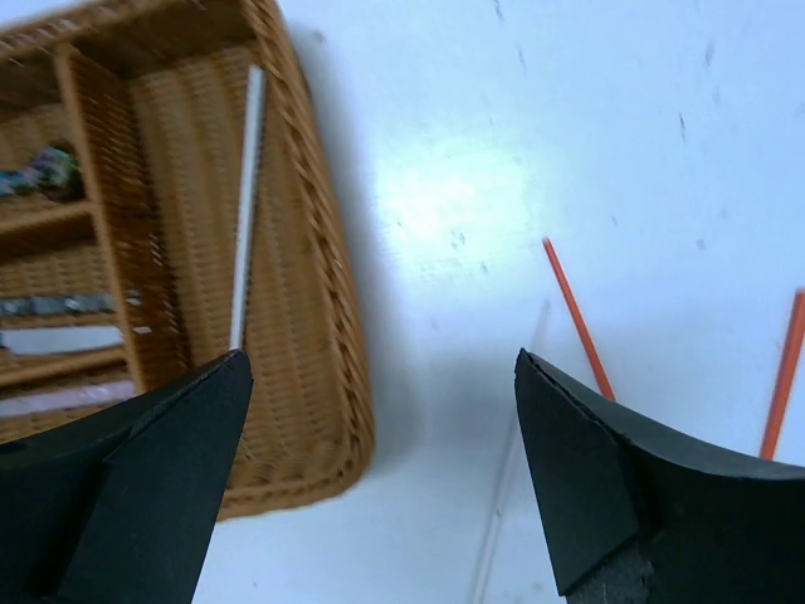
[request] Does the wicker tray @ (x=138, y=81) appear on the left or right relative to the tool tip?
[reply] left
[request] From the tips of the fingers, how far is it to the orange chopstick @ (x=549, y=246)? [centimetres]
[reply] 18.3
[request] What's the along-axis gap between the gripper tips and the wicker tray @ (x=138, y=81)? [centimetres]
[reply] 23.2
